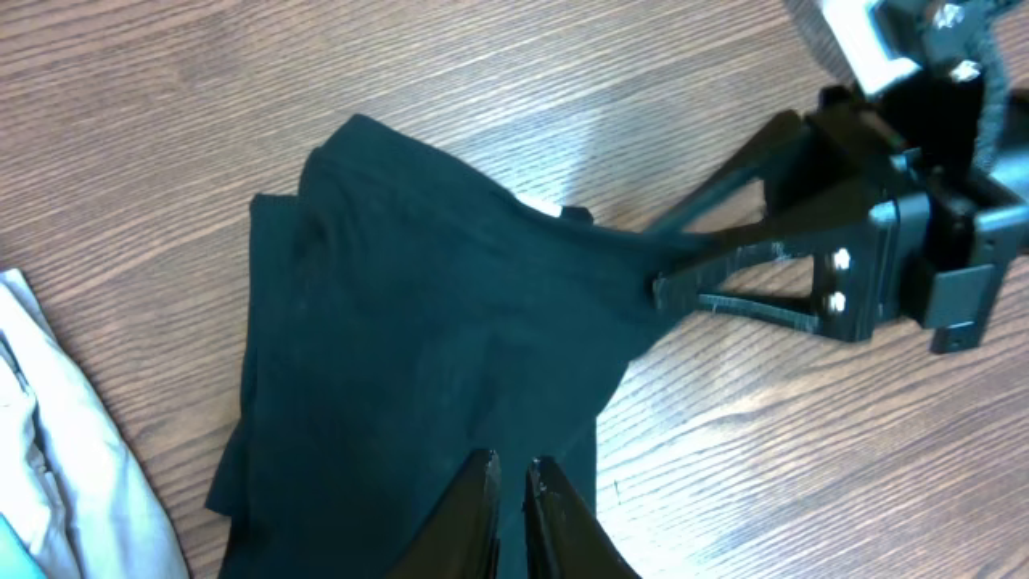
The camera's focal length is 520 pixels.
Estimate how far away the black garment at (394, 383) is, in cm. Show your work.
True size ≈ 20.4 cm
Endpoints: (250, 330), (586, 454)
Size in pixels = √((586 − 250)² + (454 − 330)²) = 358 px
Depth = focal length × true size ÷ size in pixels = 520 × 20.4 ÷ 358 = 29.6 cm
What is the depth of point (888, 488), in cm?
33.0
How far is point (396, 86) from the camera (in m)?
0.31
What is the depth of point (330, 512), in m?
0.28
